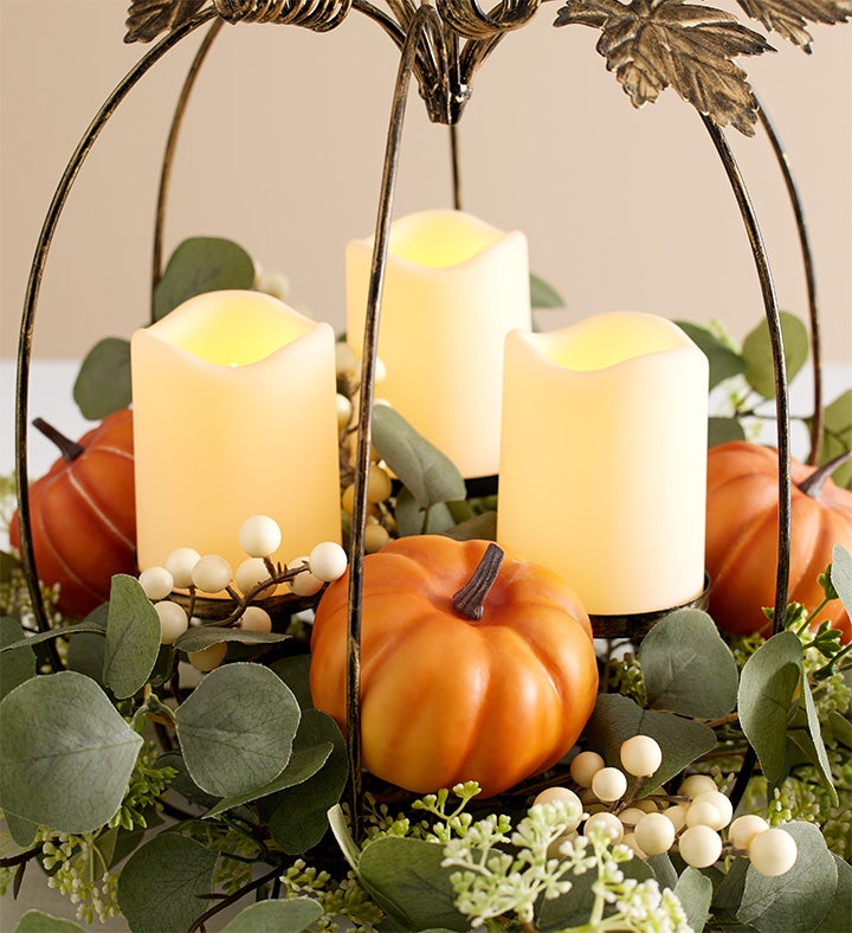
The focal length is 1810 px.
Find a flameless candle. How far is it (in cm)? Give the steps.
Location: (608, 458)
Endpoints: (592, 319), (625, 612)
Span in pixels = √((625 - 592)² + (612 - 319)²) = 295 px
True span ≈ 10.7 cm
Distance from the camera = focal length · true span / span in pixels = 1810 · 10.7 / 295 = 65.7 cm
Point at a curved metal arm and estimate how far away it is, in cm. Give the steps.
Location: (34, 293)
Endpoints: (53, 662), (200, 13)
Span in pixels = √((200 - 53)² + (662 - 13)²) = 665 px
True span ≈ 23.1 cm
Distance from the camera = focal length · true span / span in pixels = 1810 · 23.1 / 665 = 62.9 cm
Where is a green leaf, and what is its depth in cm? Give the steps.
Location: (770, 699)
Endpoints: (767, 779), (779, 632)
Span in pixels = √((779 - 767)² + (779 - 632)²) = 147 px
True span ≈ 4.9 cm
Distance from the camera = focal length · true span / span in pixels = 1810 · 4.9 / 147 = 60.3 cm
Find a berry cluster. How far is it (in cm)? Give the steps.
Location: (670, 814)
Endpoints: (549, 787), (795, 858)
Span in pixels = √((795 - 549)² + (858 - 787)²) = 256 px
True span ≈ 8.2 cm
Distance from the camera = focal length · true span / span in pixels = 1810 · 8.2 / 256 = 58.0 cm
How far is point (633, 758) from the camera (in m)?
0.587
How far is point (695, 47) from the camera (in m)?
0.562
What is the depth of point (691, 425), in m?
0.651
